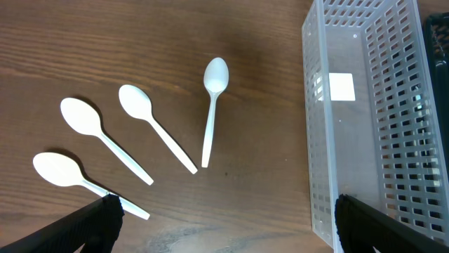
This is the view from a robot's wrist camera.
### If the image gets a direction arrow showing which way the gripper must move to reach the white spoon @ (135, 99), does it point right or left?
Left.

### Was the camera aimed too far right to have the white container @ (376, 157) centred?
No.

